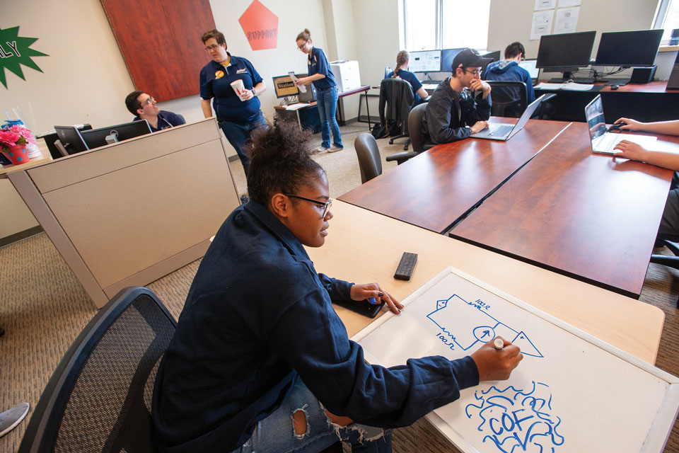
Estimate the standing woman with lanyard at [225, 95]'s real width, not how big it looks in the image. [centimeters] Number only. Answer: 53
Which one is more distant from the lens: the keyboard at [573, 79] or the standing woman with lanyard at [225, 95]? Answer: keyboard
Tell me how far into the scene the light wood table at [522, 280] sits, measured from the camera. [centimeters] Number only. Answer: 116
